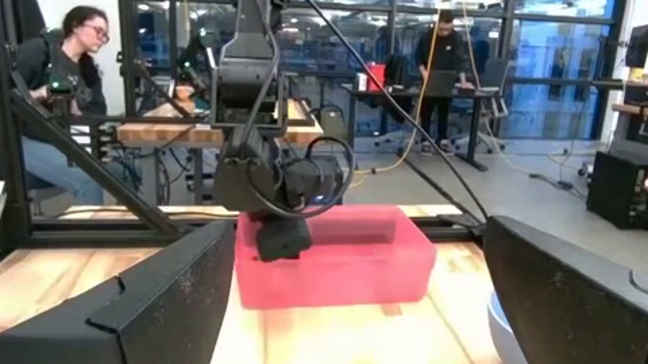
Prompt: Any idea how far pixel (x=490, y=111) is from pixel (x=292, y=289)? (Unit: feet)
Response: 16.3 ft

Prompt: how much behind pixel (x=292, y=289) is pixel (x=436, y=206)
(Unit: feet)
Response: 1.3 ft

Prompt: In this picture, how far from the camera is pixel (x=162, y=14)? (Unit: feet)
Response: 13.3 ft

